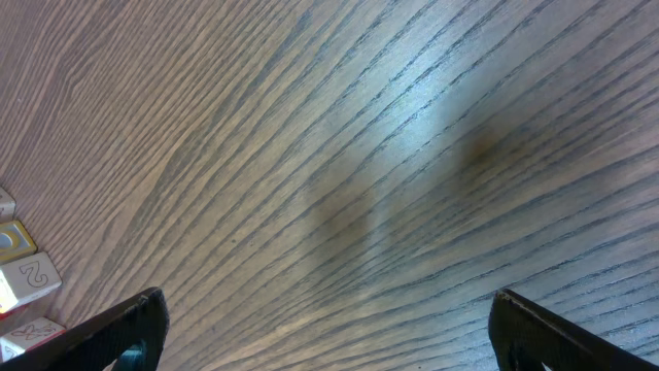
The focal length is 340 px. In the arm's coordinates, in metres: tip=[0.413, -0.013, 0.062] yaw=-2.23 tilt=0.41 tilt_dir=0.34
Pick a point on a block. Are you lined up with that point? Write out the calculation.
Block: pixel (31, 278)
Spot straight below the gripper: (377, 229)
Error right in the picture ~ -0.259 m
Error up in the picture ~ -0.069 m
Picture right, in the arm's axes = (cos(yaw), sin(yaw)) = (cos(-2.23), sin(-2.23)) = (-0.612, -0.790)
Picture up, in the arm's axes = (-sin(yaw), cos(yaw)) = (0.790, -0.612)
Move = error right * picture right + error up * picture up = -0.259 * (-0.612, -0.790) + (-0.069) * (0.790, -0.612) = (0.104, 0.247) m
Target = tip + move = (0.413, -0.013) + (0.104, 0.247) = (0.517, 0.234) m
Distance to move = sqrt(0.104**2 + 0.247**2) = 0.268 m
Lined up (within 0.02 m)? 0.268 >= 0.02, so no
